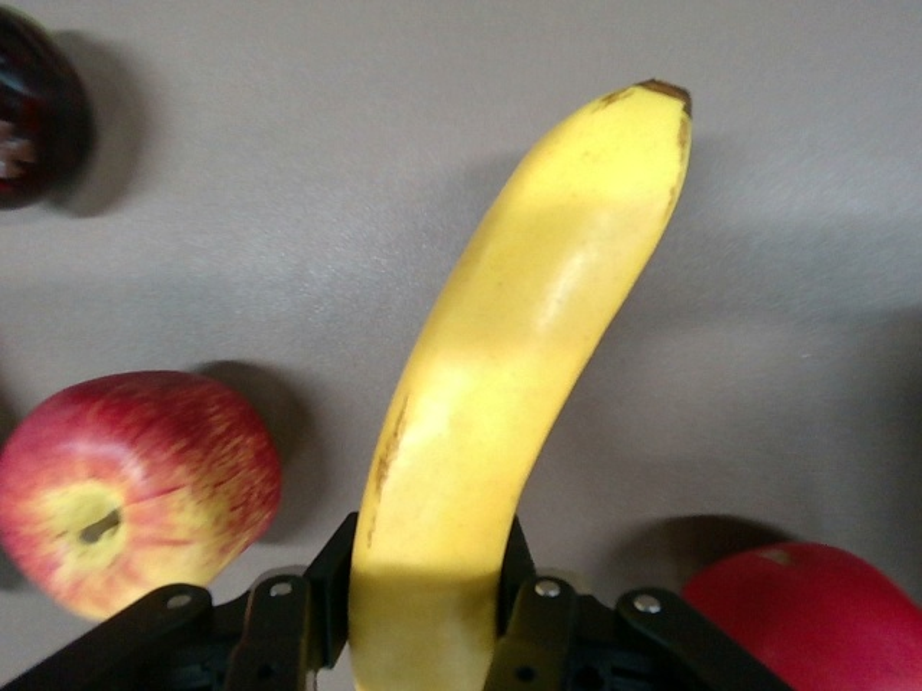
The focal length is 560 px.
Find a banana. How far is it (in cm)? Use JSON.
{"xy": [552, 262], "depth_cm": 11.6}
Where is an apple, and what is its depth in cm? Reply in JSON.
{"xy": [141, 475], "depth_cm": 14.7}
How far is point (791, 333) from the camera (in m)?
0.18
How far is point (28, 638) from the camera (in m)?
0.24
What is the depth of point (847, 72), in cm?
16.7
